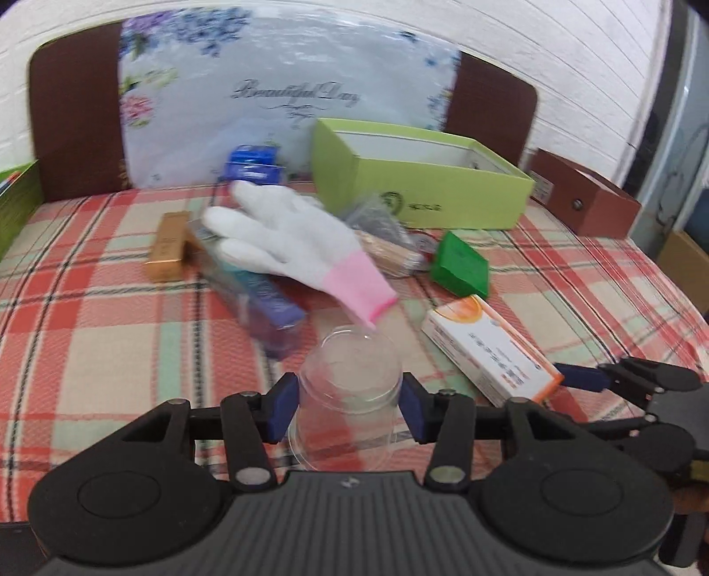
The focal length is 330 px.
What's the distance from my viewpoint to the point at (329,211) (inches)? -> Roughly 15.6in.
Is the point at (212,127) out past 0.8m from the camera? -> No.
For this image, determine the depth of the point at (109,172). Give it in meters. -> Roughly 0.353m.
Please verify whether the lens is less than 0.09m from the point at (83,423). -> No.
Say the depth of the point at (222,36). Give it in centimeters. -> Roughly 29.0cm.
